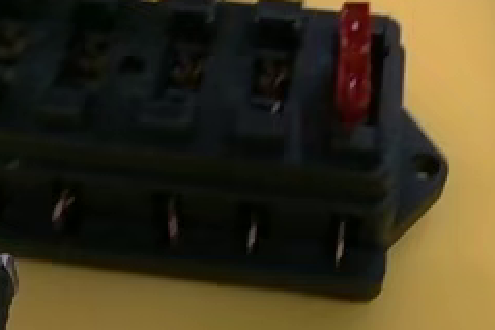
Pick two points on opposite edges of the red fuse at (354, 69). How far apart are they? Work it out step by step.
Actual span ≈ 2.0 cm
Edges: (354, 3), (354, 125)
Span in pixels = 125 − 3 = 122 px
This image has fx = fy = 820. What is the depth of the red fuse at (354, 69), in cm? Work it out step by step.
Distance = focal length × actual span / span in pixels = 820 × 2.0 / 122 = 13.4 cm
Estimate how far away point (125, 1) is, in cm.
14.8
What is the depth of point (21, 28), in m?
0.146
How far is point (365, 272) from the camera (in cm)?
13.7
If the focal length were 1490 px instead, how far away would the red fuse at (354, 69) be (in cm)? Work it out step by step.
Distance = focal length × actual span / span in pixels = 1490 × 2.0 / 122 = 24.4 cm
